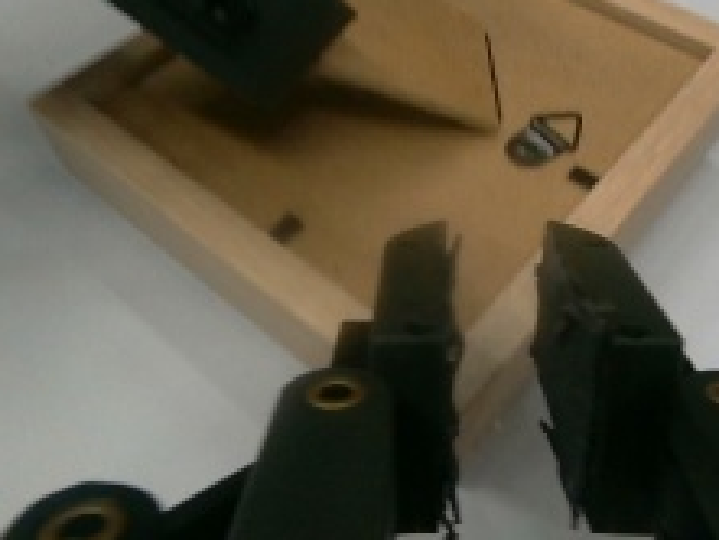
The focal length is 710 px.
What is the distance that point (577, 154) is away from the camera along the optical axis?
5.75 inches

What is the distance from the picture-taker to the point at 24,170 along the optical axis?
193mm

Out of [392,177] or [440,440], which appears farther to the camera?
[392,177]

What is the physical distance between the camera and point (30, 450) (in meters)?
0.146

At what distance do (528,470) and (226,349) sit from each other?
6.8cm

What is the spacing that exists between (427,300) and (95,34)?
19.0cm

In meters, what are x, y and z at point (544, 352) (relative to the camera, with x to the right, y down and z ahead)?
(0.024, 0.011, 0.089)

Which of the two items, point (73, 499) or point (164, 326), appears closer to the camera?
point (73, 499)

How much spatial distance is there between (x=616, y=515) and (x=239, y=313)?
4.10 inches

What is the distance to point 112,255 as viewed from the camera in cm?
17.4

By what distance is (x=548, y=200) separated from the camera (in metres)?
0.139

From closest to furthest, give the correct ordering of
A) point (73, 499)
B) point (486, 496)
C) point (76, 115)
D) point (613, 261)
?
point (73, 499) < point (613, 261) < point (486, 496) < point (76, 115)

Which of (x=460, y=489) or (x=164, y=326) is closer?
(x=460, y=489)

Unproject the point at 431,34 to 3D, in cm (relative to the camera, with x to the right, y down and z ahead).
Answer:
(1.6, -5.2, 15.4)

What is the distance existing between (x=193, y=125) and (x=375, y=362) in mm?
101

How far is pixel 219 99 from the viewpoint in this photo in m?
0.162

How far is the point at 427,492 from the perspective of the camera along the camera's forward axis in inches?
3.02

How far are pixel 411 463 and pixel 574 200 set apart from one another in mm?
80

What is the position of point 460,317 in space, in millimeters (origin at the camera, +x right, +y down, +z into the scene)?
(16, 8, 112)

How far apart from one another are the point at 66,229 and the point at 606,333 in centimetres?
14.7

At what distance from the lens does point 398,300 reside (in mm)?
80

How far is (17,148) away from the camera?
0.198 meters

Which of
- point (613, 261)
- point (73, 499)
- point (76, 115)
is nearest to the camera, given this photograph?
point (73, 499)
